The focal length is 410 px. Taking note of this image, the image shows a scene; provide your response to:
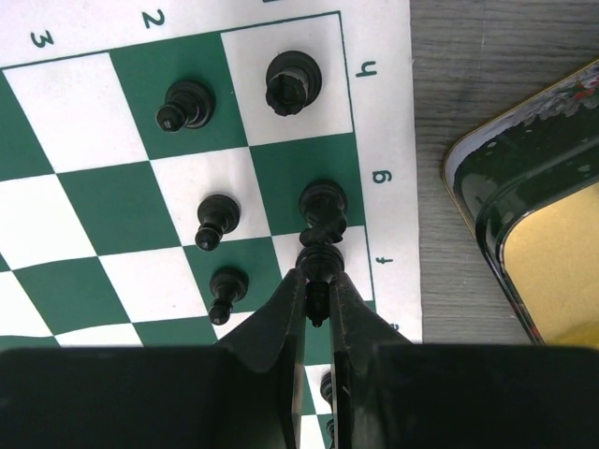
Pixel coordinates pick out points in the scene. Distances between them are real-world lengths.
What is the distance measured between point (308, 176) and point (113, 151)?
0.070 metres

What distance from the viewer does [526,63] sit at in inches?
4.86

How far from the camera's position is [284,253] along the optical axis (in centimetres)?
16.4

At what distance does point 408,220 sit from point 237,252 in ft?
0.227

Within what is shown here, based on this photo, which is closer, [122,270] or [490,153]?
[490,153]

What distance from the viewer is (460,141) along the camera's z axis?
134 millimetres

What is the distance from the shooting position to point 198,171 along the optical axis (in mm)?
150

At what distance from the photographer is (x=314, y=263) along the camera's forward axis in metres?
0.150

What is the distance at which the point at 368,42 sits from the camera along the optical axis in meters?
0.124

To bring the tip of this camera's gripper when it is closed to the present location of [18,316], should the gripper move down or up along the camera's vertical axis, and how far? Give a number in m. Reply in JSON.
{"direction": "down", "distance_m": 0.023}

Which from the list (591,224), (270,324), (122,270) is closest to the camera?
(270,324)

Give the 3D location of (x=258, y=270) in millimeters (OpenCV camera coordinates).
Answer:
(-17, 19, 170)

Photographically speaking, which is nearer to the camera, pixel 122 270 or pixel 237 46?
pixel 237 46

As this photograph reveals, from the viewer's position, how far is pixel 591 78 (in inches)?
4.47

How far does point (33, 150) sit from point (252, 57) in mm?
87

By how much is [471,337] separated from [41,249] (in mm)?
190

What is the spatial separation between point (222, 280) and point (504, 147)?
0.114 metres

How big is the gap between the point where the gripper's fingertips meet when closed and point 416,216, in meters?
0.044

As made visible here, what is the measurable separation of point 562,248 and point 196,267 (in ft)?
0.482

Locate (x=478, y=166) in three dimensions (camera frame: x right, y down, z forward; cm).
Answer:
(5.3, -1.7, 11.6)

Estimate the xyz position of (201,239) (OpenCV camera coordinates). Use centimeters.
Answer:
(-3.4, 0.5, 14.2)

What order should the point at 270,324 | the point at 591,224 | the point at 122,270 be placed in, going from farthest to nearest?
the point at 122,270, the point at 591,224, the point at 270,324

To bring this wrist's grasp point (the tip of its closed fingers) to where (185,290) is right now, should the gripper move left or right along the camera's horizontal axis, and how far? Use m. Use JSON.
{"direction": "left", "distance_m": 0.055}

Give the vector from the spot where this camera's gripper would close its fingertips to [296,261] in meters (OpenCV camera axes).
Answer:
(-0.007, -0.005, 0.011)

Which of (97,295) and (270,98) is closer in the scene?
(270,98)

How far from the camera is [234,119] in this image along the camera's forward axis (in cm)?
13.9

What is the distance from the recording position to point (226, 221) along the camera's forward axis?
0.151m
